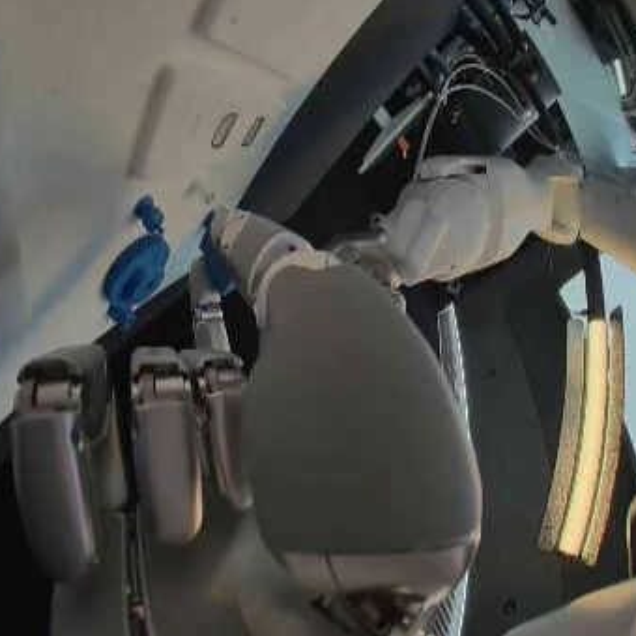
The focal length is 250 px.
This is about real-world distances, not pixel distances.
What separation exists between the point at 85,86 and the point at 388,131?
1570mm

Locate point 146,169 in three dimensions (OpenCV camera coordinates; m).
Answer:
(-0.084, -0.062, 0.100)

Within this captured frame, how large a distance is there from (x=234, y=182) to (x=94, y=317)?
0.17 m

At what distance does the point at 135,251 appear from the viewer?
0.471ft

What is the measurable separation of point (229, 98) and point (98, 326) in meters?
0.20

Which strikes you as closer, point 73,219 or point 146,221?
point 73,219

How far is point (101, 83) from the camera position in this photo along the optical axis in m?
0.05

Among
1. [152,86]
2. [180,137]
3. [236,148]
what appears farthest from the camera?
[236,148]

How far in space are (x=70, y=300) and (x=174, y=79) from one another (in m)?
0.13

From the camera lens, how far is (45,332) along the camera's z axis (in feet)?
0.34

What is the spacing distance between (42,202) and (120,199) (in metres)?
0.05

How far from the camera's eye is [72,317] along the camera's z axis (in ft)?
0.42

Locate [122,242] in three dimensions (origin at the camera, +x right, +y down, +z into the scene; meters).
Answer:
(-0.129, -0.043, 0.134)

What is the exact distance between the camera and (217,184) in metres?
0.20

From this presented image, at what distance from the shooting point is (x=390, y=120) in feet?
4.22

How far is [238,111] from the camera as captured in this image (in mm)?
134

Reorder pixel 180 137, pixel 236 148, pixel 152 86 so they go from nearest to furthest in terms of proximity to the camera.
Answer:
1. pixel 152 86
2. pixel 180 137
3. pixel 236 148

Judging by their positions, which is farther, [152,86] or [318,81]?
[318,81]

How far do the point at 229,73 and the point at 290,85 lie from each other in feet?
0.25

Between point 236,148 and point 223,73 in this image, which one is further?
point 236,148

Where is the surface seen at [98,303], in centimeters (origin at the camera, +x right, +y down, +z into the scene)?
(-17.4, -1.0, 15.2)

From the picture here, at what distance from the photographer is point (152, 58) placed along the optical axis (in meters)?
0.07

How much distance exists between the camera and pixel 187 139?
11.3cm
